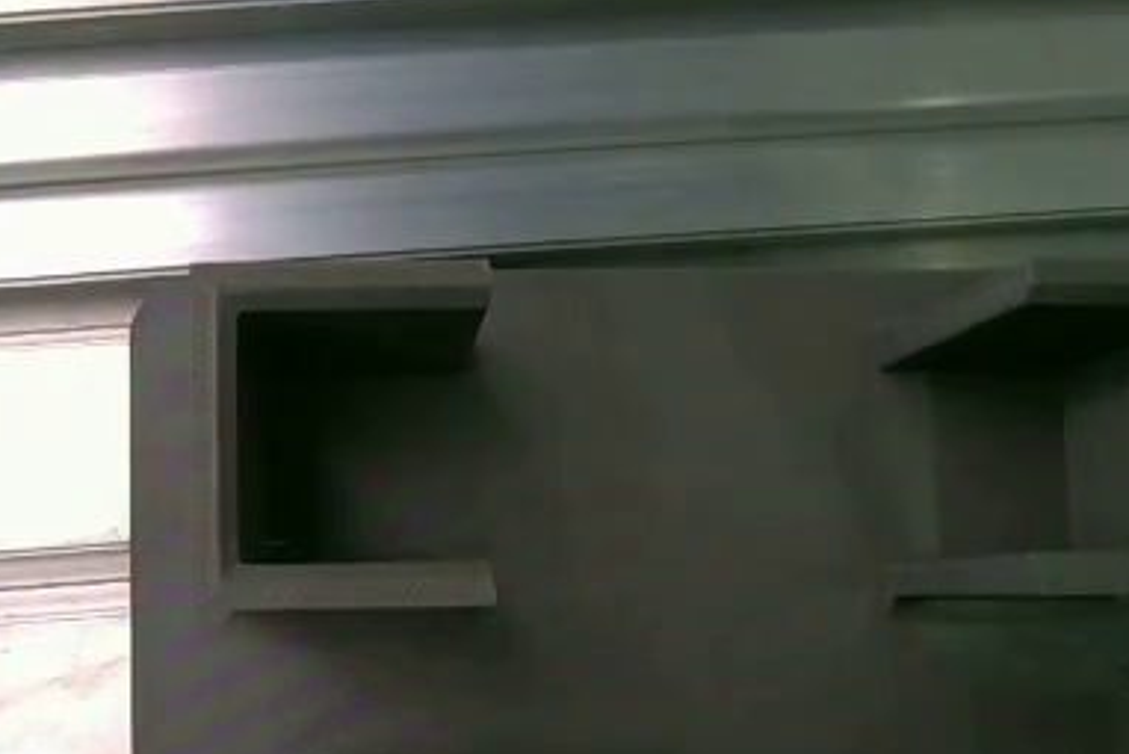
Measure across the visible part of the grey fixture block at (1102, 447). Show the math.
Real size ≈ 3.8 cm
Edge pixels: (1099, 263), (1106, 594)
Apparent size = √((1106 - 1099)² + (594 - 263)²) = 331 px
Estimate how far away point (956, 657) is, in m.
0.168
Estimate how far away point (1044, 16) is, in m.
0.179
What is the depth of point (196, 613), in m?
0.166
